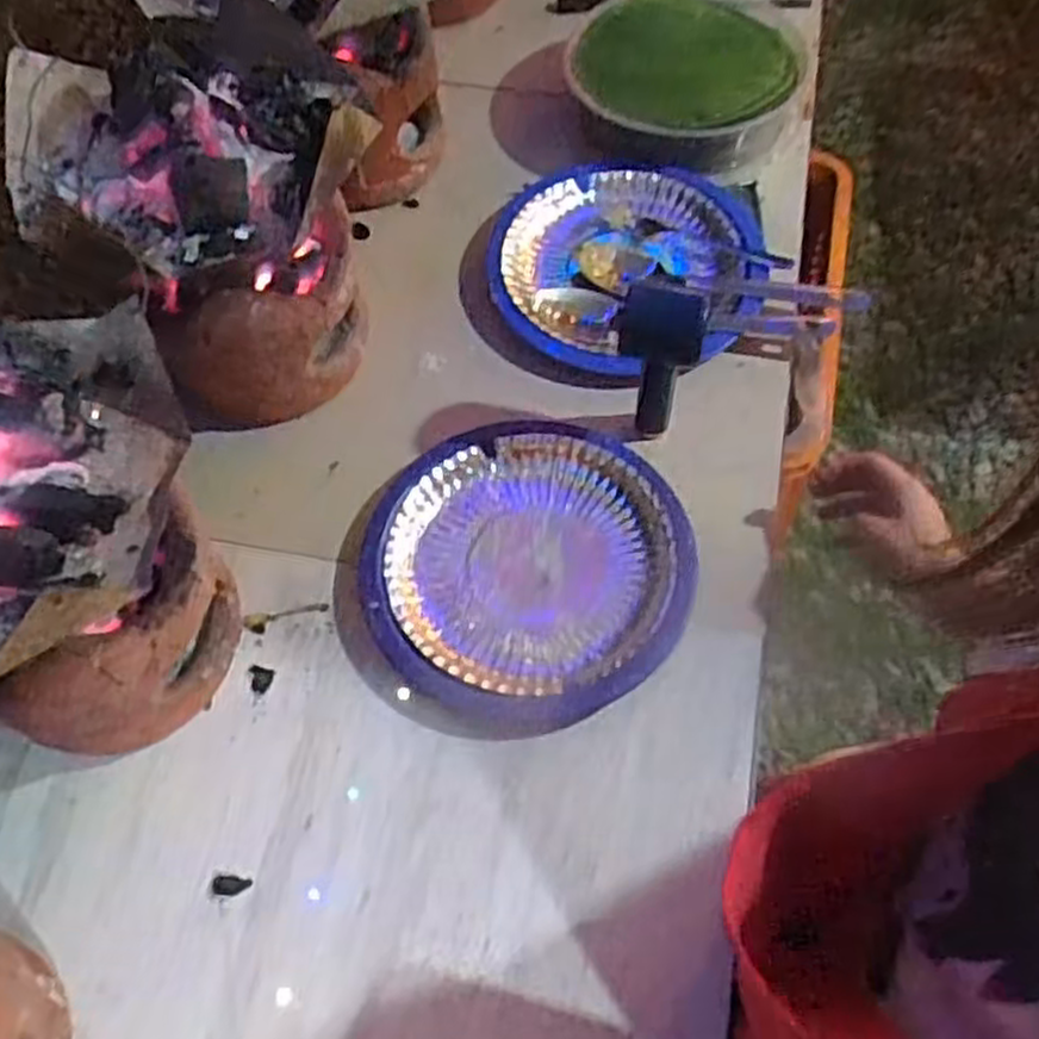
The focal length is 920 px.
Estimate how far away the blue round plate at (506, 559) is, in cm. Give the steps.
Opposite edges: (356, 577), (698, 577)
Actual span ~ 27.0 cm
Span in pixels = 698 - 356 = 342 px
Distance = focal length * actual span / span in pixels = 920 * 27.0 / 342 = 72.6 cm
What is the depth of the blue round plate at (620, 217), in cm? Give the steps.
Opposite edges: (486, 268), (770, 270)
Actual span ~ 27.0 cm
Span in pixels = sqrt((770 - 486)**2 + (270 - 268)**2) = 284 px
Distance = focal length * actual span / span in pixels = 920 * 27.0 / 284 = 87.5 cm
